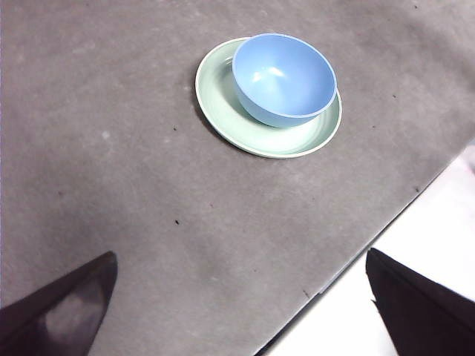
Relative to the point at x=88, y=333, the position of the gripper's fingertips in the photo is higher.
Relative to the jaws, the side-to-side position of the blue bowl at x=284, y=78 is 58 millimetres to the right.
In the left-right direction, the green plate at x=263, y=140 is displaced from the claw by 25 millimetres to the right.
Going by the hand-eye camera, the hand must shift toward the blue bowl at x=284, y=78 up.
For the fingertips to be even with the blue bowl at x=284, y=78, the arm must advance 395 millimetres.
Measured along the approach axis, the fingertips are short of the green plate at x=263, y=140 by 318 millimetres.
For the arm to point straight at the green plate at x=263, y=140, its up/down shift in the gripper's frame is 35 millimetres down.
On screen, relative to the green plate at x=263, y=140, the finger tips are lower.
